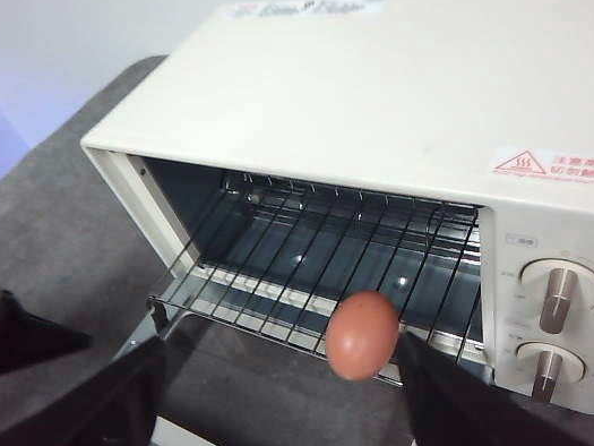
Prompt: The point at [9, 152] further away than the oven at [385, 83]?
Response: Yes.

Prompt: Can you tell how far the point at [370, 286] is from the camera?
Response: It's roughly 445 millimetres from the lens.

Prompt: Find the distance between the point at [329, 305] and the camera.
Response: Maybe 395 millimetres.

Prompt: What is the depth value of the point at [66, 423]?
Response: Around 80 millimetres.

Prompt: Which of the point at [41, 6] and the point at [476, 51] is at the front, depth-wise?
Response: The point at [476, 51], it seems.

